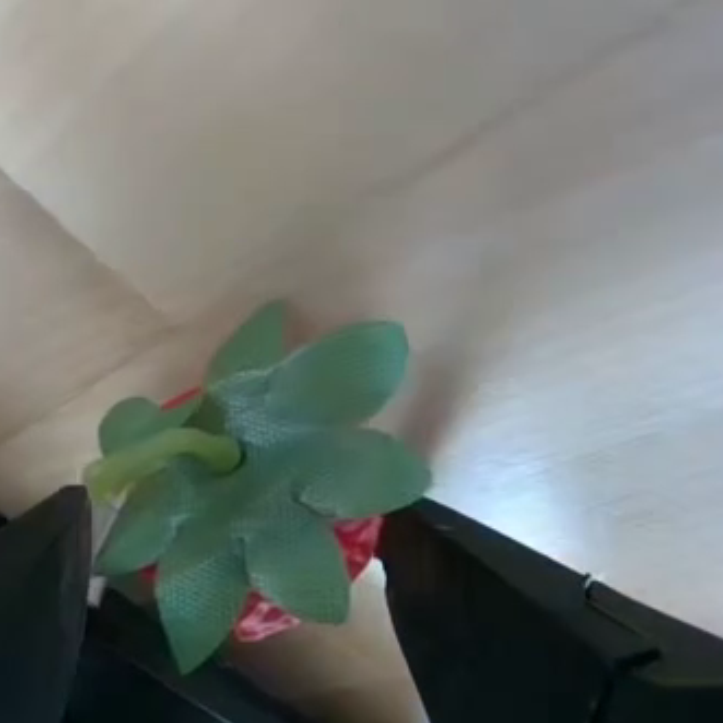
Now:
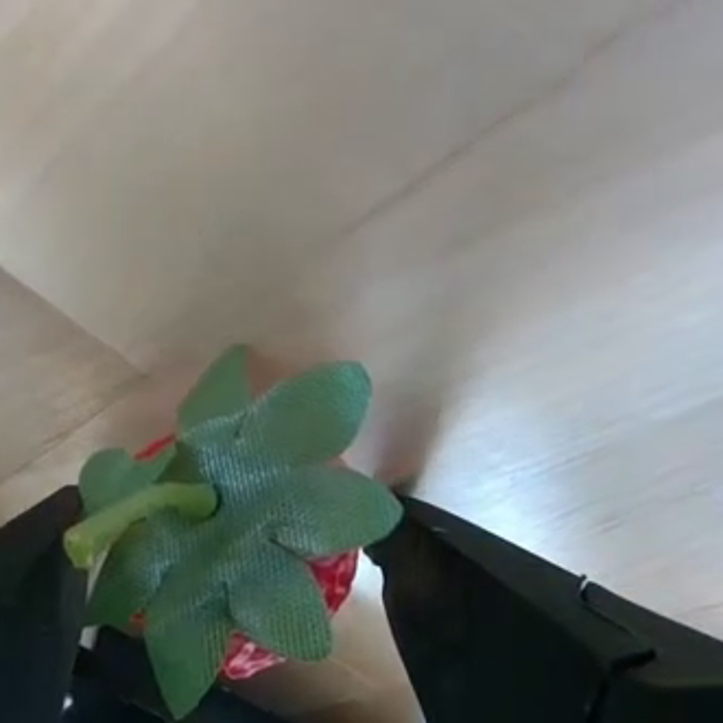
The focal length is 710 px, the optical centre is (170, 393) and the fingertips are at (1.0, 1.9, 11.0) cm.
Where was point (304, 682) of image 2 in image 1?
[308, 663]
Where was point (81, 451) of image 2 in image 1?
[105, 401]
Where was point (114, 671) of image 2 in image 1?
[120, 632]
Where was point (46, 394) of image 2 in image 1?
[72, 340]
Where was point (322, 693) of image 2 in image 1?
[324, 676]
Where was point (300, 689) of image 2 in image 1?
[303, 670]
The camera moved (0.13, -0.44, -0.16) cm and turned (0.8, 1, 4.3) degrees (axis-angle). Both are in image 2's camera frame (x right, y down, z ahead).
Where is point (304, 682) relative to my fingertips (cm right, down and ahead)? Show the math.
Match in image 1: (308, 663)
Lens distortion: small
Corrected for the turn = (308, 663) rotated by (-0.8, -1, -4.3) degrees = (316, 663)
Shift in y = 663 - 682 = -19 px
Pixels from centre = 663 - 393 = 270 px
Depth = (focal length * move down - pixels from centre * move ahead) / shift = (710 * (-0.44) - 270 * (-0.16)) / (-19) = (-312.4 - (-43.2)) / (-19) = -269.2 / (-19) = 14.2 cm
Right of the camera = (x - centre x) * depth / focal length = (304 - 170) * 14.2 / 710 = 2.7 cm
Down from the camera = (y - centre y) * depth / focal length = (682 - 393) * 14.2 / 710 = 5.8 cm
From the fingertips = (right, down, depth) - fingertips = (2.7, 5.8, 14.2) - (1.0, 1.9, 11.0) = (1.7, 3.9, 3.2) cm
Is that point where the fingertips would close? no
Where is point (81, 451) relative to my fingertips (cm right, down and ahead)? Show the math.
Match in image 1: (105, 401)
Lens distortion: small
Corrected for the turn = (105, 401) rotated by (-0.8, -1, -4.3) degrees = (94, 416)
Shift in y = 416 - 451 = -35 px
Pixels from centre = 416 - 393 = 23 px
Depth = (focal length * move down - pixels from centre * move ahead) / shift = (710 * (-0.44) - 23 * (-0.16)) / (-35) = (-312.4 - (-3.68)) / (-35) = -308.72 / (-35) = 8.8 cm
Right of the camera = (x - centre x) * depth / focal length = (81 - 170) * 8.8 / 710 = -1.1 cm
Down from the camera = (y - centre y) * depth / focal length = (451 - 393) * 8.8 / 710 = 0.7 cm
From the fingertips = (right, down, depth) - fingertips = (-1.1, 0.7, 8.8) - (1.0, 1.9, 11.0) = (-2.1, -1.2, -2.2) cm
Is that point where the fingertips would close? no
